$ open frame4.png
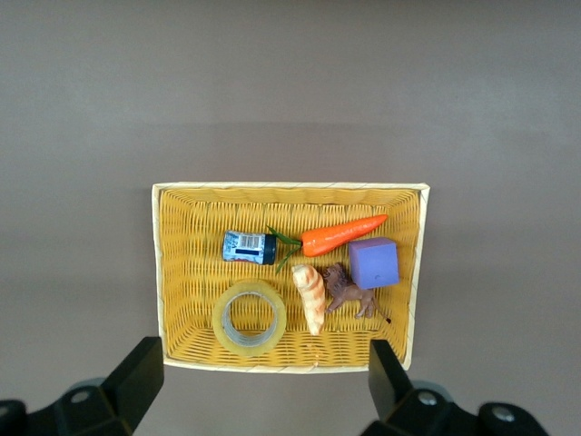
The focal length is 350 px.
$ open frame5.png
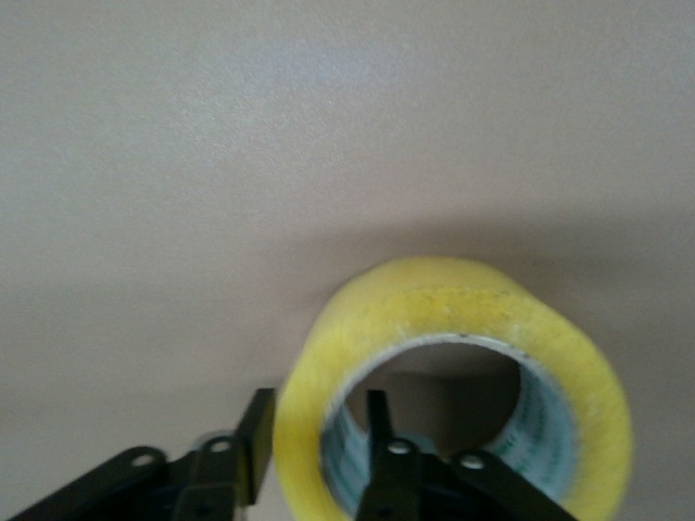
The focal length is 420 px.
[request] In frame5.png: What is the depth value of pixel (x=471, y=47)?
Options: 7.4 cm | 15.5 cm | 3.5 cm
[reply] 15.5 cm
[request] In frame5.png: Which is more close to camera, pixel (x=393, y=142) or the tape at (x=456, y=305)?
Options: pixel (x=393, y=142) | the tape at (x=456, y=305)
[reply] the tape at (x=456, y=305)
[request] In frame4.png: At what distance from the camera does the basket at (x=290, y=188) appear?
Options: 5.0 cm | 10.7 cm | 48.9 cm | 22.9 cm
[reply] 48.9 cm
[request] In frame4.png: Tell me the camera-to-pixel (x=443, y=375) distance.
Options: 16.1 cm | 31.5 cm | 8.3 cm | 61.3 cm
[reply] 61.3 cm
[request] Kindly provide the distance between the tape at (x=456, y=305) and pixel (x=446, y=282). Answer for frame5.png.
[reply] 0.9 cm.
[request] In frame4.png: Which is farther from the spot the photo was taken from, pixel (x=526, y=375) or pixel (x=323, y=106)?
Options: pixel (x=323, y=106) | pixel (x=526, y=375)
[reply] pixel (x=526, y=375)
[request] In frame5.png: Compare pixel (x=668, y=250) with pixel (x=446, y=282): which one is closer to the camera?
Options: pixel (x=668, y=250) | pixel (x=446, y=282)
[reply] pixel (x=446, y=282)
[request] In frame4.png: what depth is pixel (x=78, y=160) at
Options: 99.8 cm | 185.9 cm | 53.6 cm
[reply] 53.6 cm
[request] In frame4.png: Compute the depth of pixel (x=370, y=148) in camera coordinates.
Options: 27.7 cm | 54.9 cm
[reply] 54.9 cm
